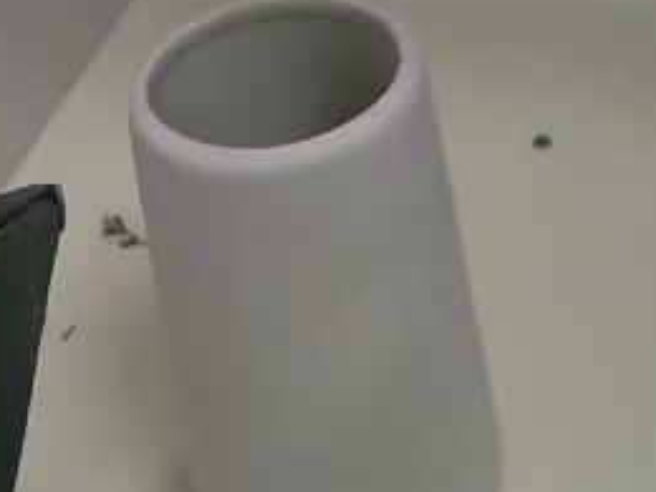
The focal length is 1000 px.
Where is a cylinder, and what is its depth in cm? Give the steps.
Position in the image: (326, 460)
Opposite edges: (166, 333), (467, 281)
Size in the image = sqrt((467 - 166)^2 + (333 - 281)^2) = 305 px
True size: about 6.3 cm
Depth = focal length * true size / size in the image = 1000 * 6.3 / 305 = 20.7 cm
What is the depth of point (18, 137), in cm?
41.2
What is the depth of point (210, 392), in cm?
20.0
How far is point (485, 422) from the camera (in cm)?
23.5
